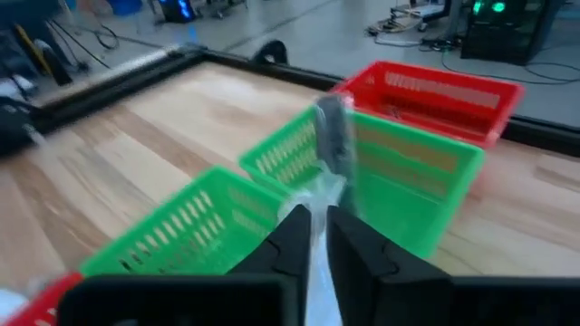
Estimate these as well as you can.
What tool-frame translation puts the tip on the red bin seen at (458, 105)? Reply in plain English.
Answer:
The fingertips will meet the red bin seen at (458, 105) after a gripper-frame move of 16.9 cm right, 0.5 cm up and 22.0 cm forward.
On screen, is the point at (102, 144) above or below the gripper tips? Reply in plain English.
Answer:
In the photo, the point at (102, 144) is above the gripper tips.
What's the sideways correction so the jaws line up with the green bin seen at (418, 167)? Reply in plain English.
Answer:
Laterally, the green bin seen at (418, 167) lies away from the gripper tips by 9.7 cm right.
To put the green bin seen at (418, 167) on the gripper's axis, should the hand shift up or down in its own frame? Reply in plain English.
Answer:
For pointing at the green bin seen at (418, 167), the required vertical shift in gripper coordinates is down.
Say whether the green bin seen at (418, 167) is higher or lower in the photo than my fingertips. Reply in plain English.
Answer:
In the photo, the green bin seen at (418, 167) appears higher than the fingertips.
